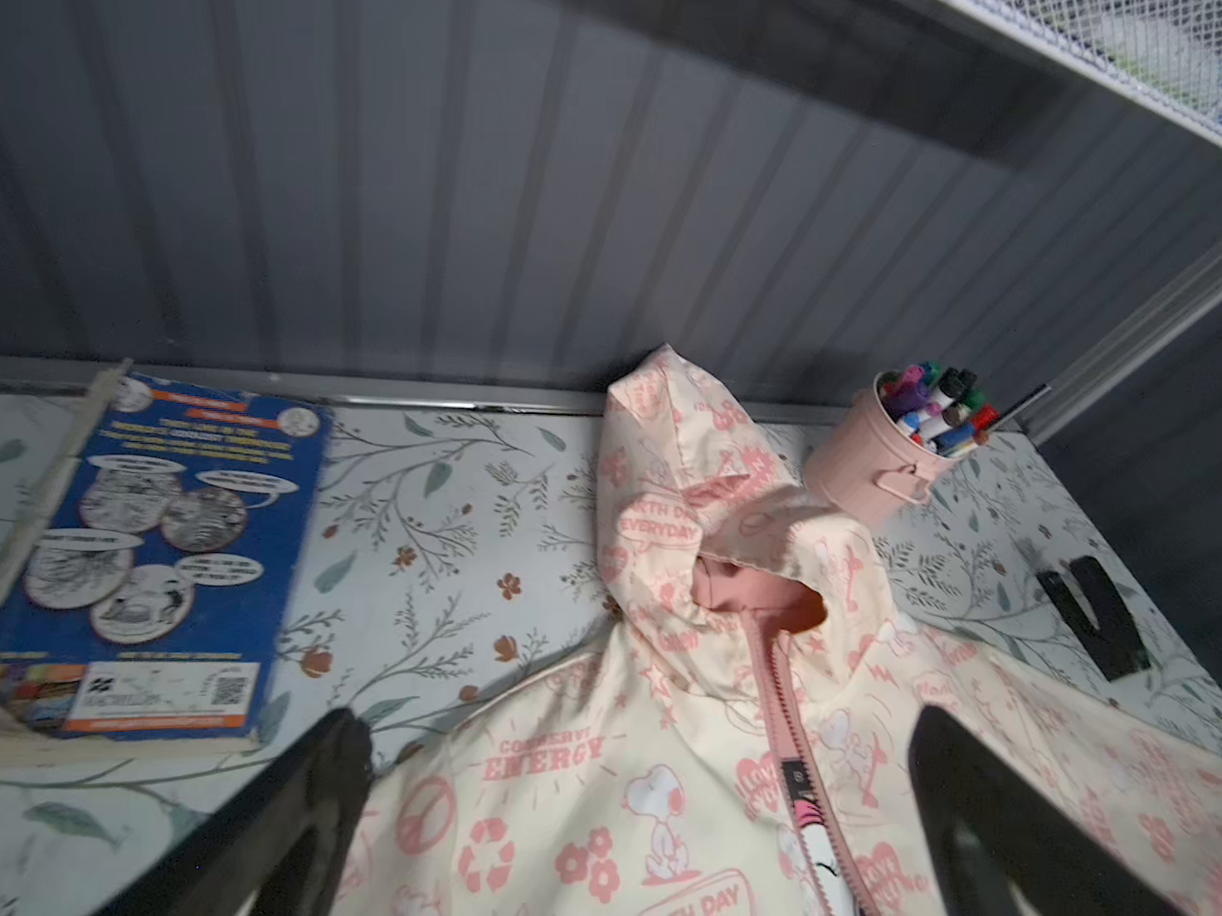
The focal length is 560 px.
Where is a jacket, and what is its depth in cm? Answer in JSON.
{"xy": [684, 772], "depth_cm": 33.0}
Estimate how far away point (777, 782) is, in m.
0.355
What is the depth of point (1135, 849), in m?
0.416
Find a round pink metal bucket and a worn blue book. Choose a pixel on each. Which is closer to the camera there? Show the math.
Round pink metal bucket: at (873, 471), depth ~ 47.9 cm
Worn blue book: at (120, 637), depth ~ 26.9 cm
Comparison: 26.9 < 47.9
Closer: worn blue book
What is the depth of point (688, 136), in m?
0.381
